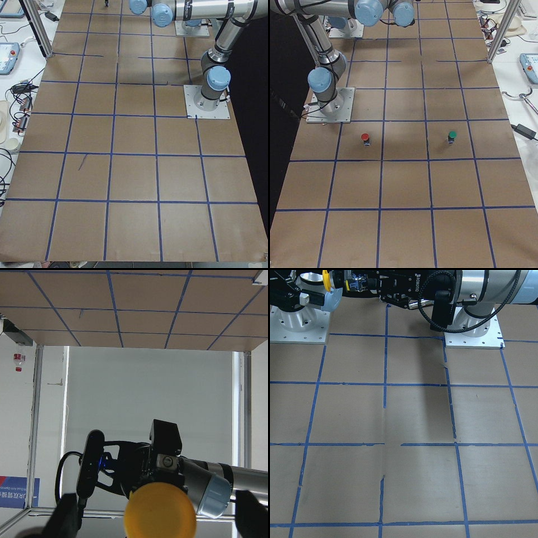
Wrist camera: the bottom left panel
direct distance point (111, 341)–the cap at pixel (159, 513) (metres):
1.24
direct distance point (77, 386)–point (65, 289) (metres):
1.77
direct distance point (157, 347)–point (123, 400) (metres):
1.18
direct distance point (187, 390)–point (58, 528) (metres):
2.50
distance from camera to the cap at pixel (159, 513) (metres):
0.21
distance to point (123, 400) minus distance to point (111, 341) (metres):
1.20
